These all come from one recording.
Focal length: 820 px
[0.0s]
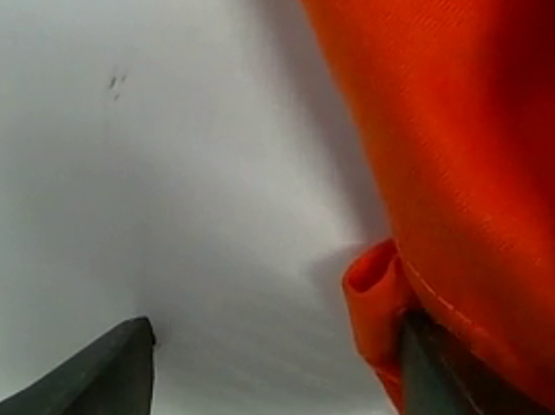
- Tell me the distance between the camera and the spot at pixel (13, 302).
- 15.1cm
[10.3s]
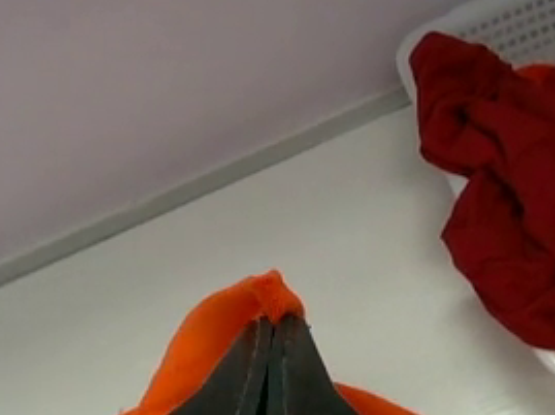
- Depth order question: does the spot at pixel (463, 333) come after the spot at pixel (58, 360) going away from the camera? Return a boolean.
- False
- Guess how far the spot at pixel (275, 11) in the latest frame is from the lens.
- 72.4cm
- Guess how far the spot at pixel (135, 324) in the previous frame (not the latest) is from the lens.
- 14.1cm
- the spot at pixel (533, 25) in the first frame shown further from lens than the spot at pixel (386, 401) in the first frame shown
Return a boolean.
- False
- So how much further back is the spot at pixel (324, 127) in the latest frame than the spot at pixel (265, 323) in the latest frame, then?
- 68.3cm
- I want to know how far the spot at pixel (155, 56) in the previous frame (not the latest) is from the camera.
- 13.8cm
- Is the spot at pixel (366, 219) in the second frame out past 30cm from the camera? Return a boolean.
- True
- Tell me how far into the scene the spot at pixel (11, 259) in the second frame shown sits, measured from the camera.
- 88.0cm
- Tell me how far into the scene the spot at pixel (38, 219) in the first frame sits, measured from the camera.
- 14.7cm
